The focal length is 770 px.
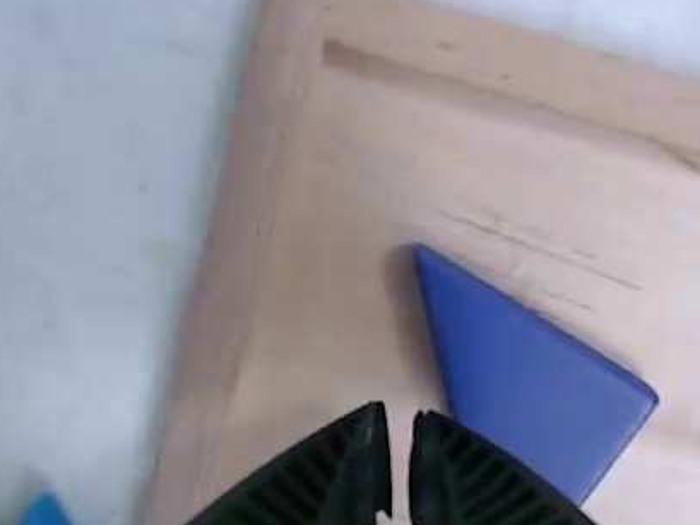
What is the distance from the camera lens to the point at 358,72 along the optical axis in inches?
5.03

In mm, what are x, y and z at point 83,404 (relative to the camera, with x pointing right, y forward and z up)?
(-48, 143, -26)

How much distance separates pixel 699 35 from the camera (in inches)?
4.81

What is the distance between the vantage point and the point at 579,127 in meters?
0.126

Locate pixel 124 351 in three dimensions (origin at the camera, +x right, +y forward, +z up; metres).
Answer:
(-0.040, 0.140, -0.016)

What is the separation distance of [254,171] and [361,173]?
0.018 meters

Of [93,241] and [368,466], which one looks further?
[93,241]

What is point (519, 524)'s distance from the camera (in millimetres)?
97

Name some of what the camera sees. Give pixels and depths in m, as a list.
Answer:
- square wooden tray (584, 130): 0.126 m

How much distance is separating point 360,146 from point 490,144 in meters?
0.022

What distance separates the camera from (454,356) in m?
0.130

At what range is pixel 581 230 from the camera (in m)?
0.128

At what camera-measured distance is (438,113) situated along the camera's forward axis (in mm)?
128

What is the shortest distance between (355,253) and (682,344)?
5.9cm

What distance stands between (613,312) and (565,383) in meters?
0.015

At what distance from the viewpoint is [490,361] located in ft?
0.426
